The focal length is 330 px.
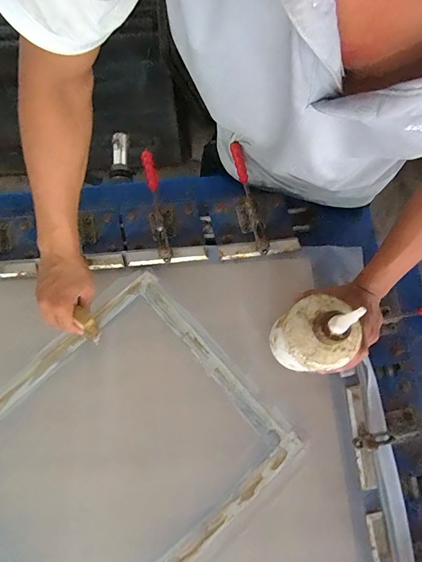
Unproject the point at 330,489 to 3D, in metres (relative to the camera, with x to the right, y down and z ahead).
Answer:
(0.184, 0.322, 0.509)

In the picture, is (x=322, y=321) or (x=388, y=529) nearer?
(x=322, y=321)

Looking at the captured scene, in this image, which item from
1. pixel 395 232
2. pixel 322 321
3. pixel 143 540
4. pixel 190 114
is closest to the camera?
pixel 322 321

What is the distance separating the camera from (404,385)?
0.545 metres

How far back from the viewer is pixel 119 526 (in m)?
0.518

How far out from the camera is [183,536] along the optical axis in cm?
50.1

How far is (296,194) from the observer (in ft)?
2.085

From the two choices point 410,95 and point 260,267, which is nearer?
point 410,95

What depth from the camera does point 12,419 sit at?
0.544m

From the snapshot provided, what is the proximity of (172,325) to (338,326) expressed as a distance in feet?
0.977

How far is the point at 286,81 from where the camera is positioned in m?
0.268

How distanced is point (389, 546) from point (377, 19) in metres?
0.626

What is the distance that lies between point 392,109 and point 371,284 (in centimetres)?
31.0

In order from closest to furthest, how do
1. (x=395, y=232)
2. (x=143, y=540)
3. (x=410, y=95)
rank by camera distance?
(x=410, y=95) → (x=395, y=232) → (x=143, y=540)

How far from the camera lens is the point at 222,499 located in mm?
509

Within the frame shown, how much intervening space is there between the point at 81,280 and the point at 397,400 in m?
0.529

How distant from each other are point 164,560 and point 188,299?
39.6 cm

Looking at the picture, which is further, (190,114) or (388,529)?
(190,114)

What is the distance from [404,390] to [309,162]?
0.410 m

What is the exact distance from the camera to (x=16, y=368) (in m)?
0.564

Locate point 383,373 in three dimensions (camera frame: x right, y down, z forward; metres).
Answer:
(0.292, 0.156, 0.557)

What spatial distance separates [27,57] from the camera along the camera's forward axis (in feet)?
1.091

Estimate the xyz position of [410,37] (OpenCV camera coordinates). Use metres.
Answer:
(0.126, -0.154, 0.209)
